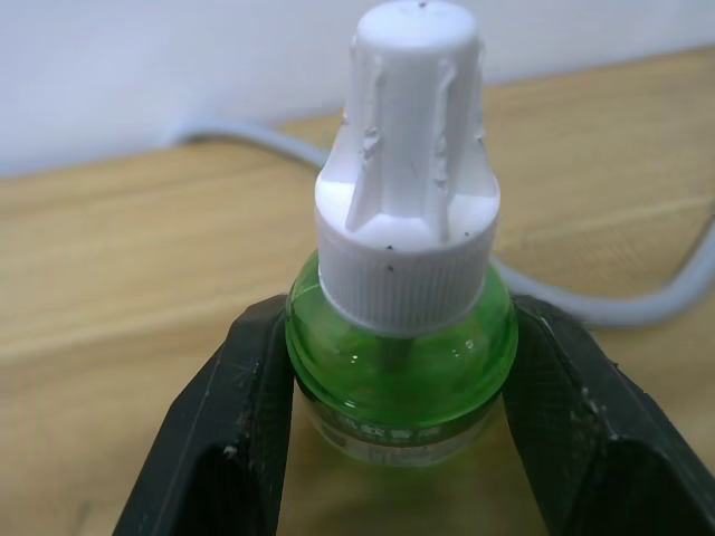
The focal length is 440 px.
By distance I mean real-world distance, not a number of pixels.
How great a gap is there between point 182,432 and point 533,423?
0.184 feet

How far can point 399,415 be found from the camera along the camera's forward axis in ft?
0.23

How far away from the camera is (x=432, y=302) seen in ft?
0.20

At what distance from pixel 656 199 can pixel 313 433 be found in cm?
12.9

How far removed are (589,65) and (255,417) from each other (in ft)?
0.71

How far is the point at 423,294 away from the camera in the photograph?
0.06 m

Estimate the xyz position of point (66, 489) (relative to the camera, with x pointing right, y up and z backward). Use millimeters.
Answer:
(-60, -46, -90)

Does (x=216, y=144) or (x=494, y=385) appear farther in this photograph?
(x=216, y=144)

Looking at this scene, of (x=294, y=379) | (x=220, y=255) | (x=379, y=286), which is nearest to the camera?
(x=379, y=286)

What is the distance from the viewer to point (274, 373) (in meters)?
0.07

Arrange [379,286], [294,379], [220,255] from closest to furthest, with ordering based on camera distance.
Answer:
[379,286] < [294,379] < [220,255]

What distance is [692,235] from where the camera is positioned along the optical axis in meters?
0.13

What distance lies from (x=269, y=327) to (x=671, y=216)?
129 millimetres

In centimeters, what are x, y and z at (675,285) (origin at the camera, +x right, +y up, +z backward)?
(8.6, -0.5, -11.5)

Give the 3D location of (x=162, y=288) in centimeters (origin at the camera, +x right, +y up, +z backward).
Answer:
(-5.4, -0.6, -12.4)

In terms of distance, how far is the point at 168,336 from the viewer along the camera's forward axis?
11.4 centimetres

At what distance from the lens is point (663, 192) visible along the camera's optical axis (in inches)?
5.44

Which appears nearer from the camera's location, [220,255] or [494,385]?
[494,385]

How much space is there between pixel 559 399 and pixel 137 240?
0.13 m

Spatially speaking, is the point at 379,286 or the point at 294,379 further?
the point at 294,379

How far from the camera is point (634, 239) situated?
0.417ft

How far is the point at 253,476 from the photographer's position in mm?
61
